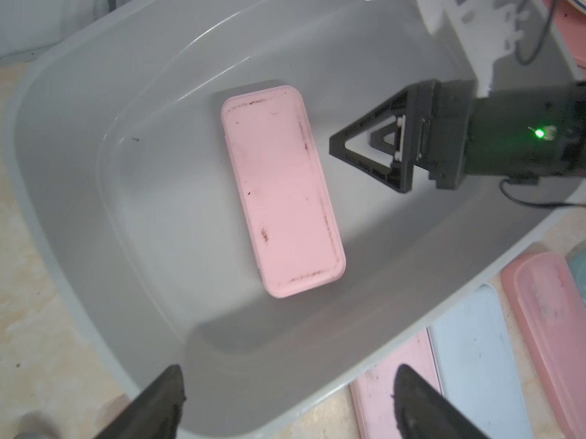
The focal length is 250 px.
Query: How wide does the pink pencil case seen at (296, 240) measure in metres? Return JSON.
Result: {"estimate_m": 0.090}
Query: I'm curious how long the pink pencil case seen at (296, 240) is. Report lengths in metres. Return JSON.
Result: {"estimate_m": 0.202}
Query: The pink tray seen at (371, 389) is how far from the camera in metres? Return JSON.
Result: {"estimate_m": 0.242}
